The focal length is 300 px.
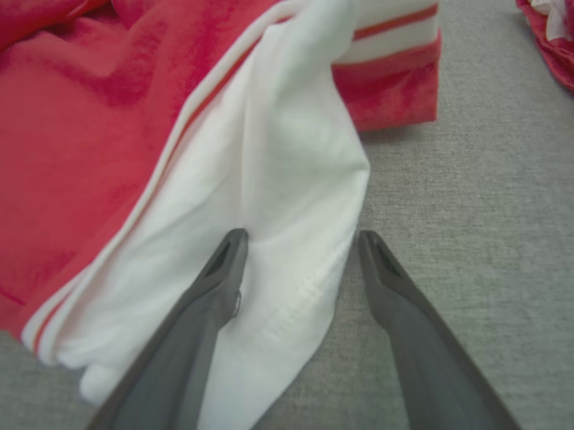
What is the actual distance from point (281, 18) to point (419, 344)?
0.094 m

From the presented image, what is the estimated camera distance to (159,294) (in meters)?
0.089

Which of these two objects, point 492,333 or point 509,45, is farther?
point 509,45

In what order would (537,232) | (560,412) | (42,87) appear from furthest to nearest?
(42,87)
(537,232)
(560,412)

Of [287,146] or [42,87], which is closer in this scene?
[287,146]

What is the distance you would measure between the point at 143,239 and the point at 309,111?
2.46 inches

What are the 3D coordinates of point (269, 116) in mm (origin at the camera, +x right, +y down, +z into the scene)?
(-5, -28, 83)

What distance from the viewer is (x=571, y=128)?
0.125 m

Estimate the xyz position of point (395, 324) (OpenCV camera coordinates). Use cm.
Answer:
(2.7, 2.7, 7.2)

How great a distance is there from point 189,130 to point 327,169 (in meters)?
0.046

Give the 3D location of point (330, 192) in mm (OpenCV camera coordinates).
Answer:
(14, -7, 93)

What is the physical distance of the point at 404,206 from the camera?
10.7 cm

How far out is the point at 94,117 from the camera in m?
0.132

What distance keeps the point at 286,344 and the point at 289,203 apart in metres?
0.041

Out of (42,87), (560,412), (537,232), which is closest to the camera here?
(560,412)

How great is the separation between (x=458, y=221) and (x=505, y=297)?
0.092 ft

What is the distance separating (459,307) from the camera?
9.0 cm

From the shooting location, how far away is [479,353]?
8.4cm

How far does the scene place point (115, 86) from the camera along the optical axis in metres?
0.133

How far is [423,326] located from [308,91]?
6.9 cm

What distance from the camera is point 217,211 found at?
0.312 feet

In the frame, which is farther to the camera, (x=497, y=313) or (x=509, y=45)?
(x=509, y=45)

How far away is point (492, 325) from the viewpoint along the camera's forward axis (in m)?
0.087
